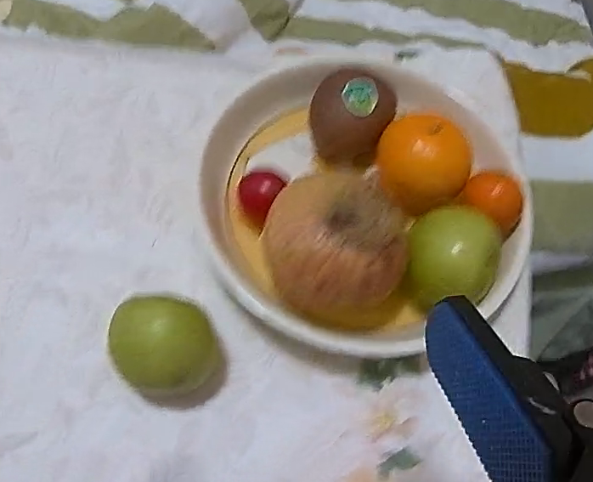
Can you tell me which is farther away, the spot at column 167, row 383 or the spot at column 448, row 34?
the spot at column 448, row 34

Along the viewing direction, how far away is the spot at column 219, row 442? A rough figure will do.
around 0.25 m

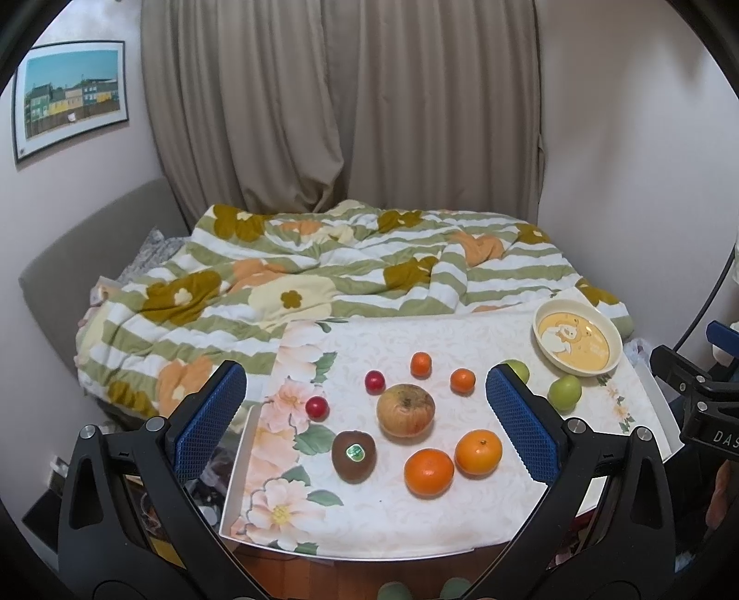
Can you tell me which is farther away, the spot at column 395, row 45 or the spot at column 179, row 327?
the spot at column 395, row 45

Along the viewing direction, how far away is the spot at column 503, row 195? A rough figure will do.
around 1.49 m

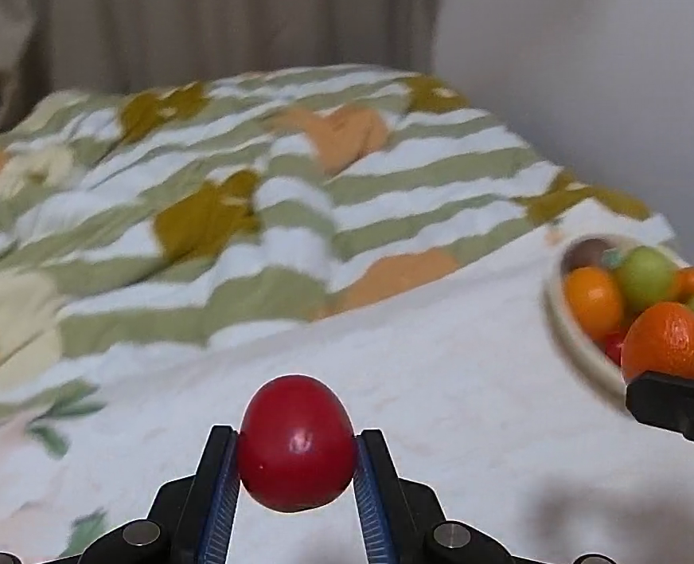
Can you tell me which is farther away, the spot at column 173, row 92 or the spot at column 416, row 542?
the spot at column 173, row 92

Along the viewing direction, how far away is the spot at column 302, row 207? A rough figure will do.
around 0.68 m

